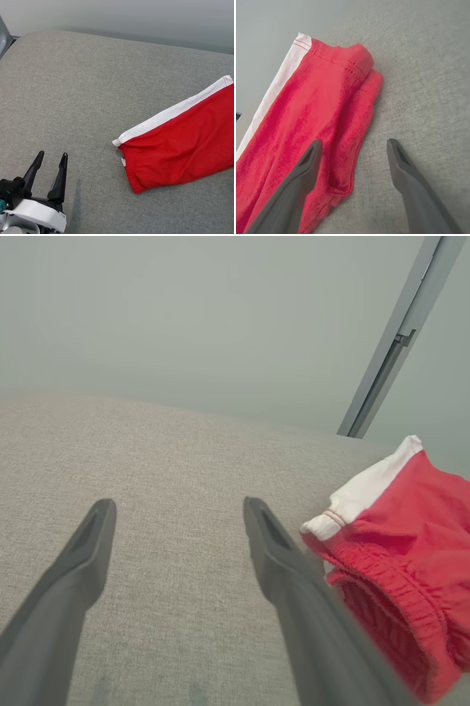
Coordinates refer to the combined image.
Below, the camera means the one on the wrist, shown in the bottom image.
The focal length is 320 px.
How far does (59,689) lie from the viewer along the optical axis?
55 millimetres

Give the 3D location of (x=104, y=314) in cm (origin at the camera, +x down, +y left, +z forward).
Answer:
(-31.7, 26.3, 62.6)

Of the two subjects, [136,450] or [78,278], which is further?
[78,278]

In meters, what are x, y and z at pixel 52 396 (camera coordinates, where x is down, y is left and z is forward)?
(-0.101, 0.246, 0.405)

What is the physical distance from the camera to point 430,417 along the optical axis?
0.83m

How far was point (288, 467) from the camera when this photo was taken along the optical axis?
35.6 cm

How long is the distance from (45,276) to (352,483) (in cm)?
66.5

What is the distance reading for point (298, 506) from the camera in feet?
0.97

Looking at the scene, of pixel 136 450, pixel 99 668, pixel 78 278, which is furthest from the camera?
pixel 78 278

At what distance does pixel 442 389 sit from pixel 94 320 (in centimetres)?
77.6

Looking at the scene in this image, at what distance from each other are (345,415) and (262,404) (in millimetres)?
201

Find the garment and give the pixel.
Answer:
[446,549]

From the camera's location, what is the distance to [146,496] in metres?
0.26

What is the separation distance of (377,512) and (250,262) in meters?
0.57

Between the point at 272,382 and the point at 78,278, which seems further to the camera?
the point at 272,382

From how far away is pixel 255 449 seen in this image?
380 millimetres

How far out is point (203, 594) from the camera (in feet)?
0.65

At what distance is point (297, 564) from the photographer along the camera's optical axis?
3.11 inches
